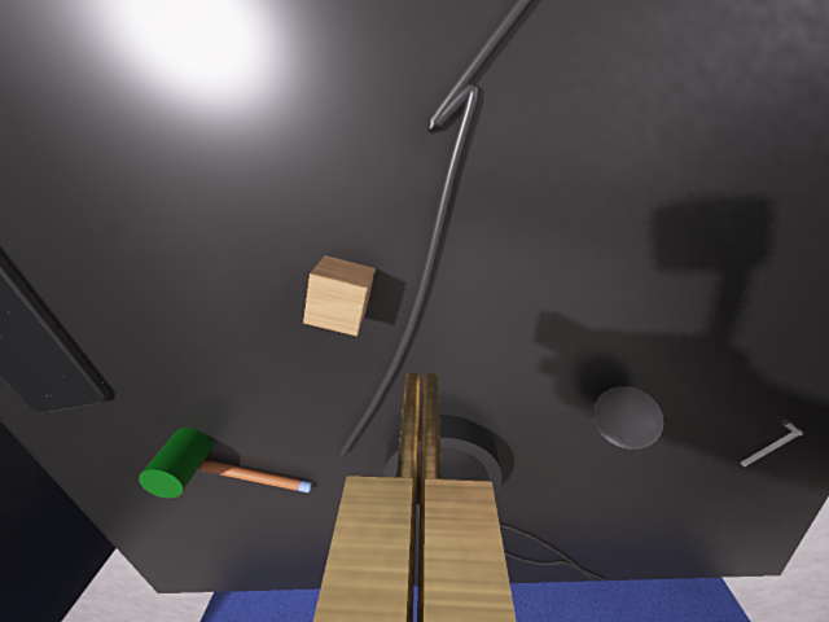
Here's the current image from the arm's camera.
Along the gripper's pointing direction, the cylinder lies ahead of the fingertips by 86 millimeters.
Compared with the jaws, the block is off to the left.
Getting the TCP in line with the cylinder takes 193 millimeters to the left and 153 millimeters down.
Measured against the claw, the pen lies left.
